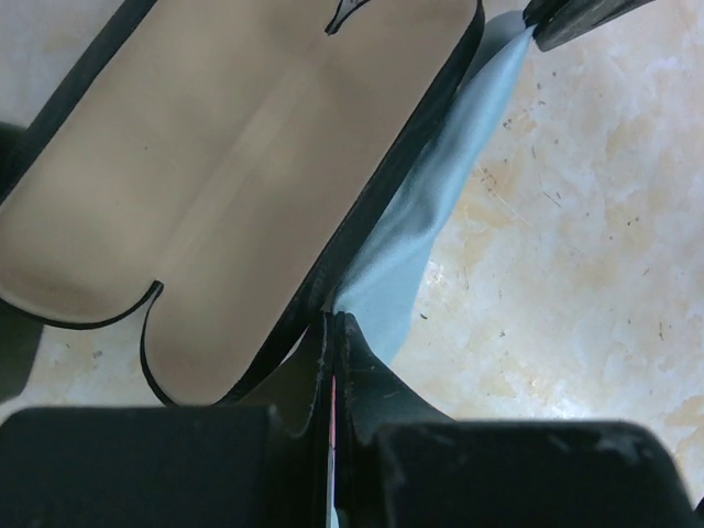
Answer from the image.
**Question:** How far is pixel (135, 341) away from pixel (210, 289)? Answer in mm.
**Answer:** Pixel (210, 289) lies at a distance from pixel (135, 341) of about 35 mm.

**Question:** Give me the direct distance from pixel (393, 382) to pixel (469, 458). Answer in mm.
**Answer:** The Euclidean distance from pixel (393, 382) to pixel (469, 458) measures 61 mm.

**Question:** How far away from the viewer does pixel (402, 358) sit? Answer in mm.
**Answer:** The picture puts pixel (402, 358) at a depth of 202 mm.

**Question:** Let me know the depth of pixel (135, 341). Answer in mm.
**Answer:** The depth of pixel (135, 341) is 170 mm.

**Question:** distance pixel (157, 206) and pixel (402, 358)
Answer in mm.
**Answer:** The vector from pixel (157, 206) to pixel (402, 358) has a length of 114 mm.

